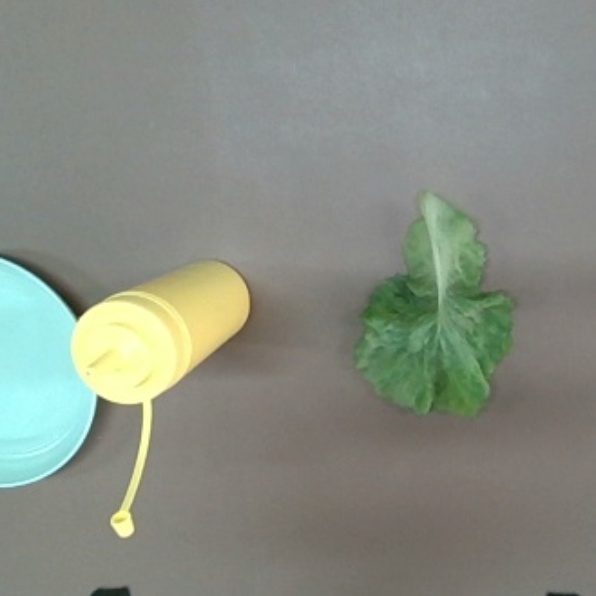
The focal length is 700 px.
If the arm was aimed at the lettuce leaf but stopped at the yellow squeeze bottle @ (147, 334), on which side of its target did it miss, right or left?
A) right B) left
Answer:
B) left
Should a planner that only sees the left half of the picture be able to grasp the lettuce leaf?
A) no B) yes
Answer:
A) no
